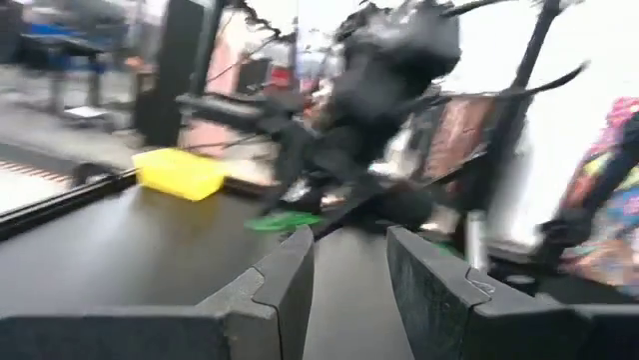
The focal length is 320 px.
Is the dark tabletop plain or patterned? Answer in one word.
Plain
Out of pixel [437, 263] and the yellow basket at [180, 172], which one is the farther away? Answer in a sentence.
That would be the yellow basket at [180, 172].
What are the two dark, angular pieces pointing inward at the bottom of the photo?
They are the fingers of a gripper.
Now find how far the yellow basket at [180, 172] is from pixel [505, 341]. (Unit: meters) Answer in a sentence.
I'd say 0.65 m.
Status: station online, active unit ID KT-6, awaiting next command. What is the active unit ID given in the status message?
The active unit ID is KT-6.
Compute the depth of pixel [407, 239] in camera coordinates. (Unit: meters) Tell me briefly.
Around 0.09 m.
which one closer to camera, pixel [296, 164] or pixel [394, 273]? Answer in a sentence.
Pretty sure it's pixel [394, 273].
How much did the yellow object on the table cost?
Can't tell from the photo.
